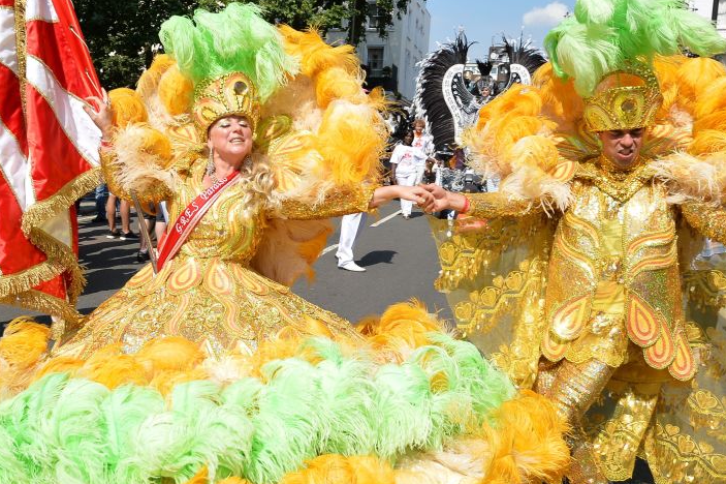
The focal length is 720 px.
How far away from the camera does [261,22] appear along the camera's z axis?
10.2 ft

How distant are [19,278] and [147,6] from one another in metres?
17.8

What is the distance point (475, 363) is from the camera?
2663 mm

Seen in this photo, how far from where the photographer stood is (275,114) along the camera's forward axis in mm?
3505

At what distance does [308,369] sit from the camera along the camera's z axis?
8.04 feet

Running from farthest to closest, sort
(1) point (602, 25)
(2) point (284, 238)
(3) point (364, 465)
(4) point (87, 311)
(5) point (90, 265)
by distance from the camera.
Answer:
(5) point (90, 265) > (4) point (87, 311) > (2) point (284, 238) > (1) point (602, 25) > (3) point (364, 465)

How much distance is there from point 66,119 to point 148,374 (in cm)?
131

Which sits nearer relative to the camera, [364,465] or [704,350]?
[364,465]

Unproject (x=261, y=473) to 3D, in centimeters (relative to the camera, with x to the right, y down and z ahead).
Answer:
(-30, 68, 215)

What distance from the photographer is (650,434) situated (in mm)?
3479

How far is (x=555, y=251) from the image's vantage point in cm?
337

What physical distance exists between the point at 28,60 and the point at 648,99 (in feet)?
8.63

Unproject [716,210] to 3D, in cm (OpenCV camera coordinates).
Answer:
(153, -14, 307)

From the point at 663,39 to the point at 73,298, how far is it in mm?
2855

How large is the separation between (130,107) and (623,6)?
7.42 ft

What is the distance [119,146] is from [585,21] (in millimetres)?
2116

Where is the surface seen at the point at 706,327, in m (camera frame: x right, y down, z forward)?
(1.69, 0.42, 3.48)

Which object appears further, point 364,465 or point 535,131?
point 535,131

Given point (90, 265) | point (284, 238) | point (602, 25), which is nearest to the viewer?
point (602, 25)

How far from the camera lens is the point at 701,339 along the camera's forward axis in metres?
3.46

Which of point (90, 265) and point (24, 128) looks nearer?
point (24, 128)

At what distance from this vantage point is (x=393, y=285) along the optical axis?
28.3 ft

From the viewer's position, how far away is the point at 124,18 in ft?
60.2
